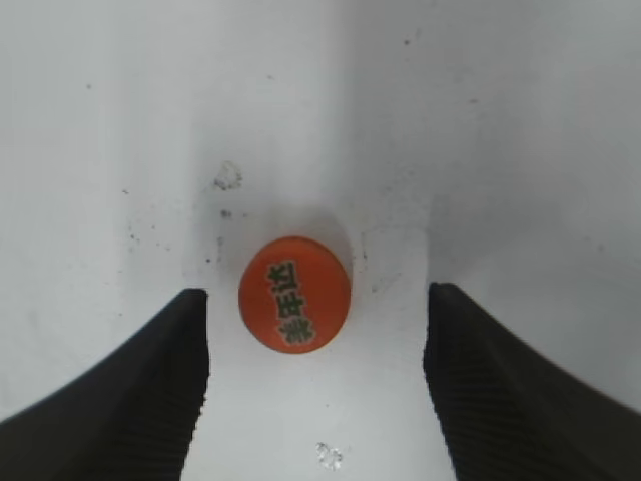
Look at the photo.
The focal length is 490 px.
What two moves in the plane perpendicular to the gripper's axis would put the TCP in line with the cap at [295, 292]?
0.005 m to the left, 0.006 m up

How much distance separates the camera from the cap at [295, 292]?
0.123 m

